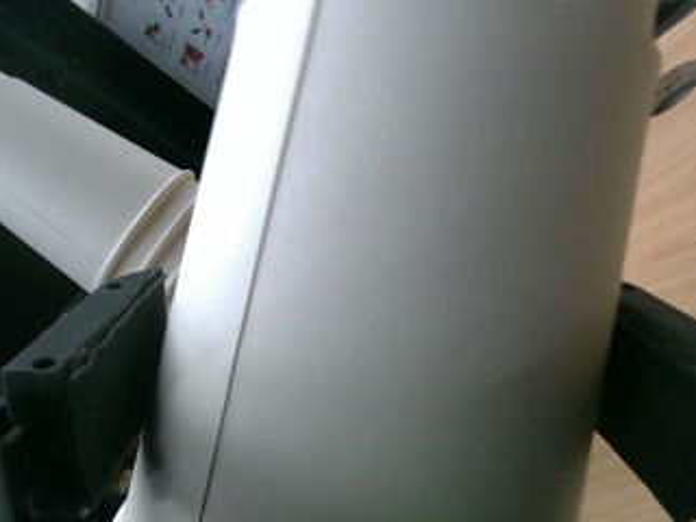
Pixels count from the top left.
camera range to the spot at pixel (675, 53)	37.2 centimeters
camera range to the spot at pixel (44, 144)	22.0 centimeters
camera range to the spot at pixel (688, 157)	29.5 centimeters
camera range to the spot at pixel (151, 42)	165.7 centimeters
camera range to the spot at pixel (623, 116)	6.5 centimeters
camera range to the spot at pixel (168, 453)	6.8 centimeters
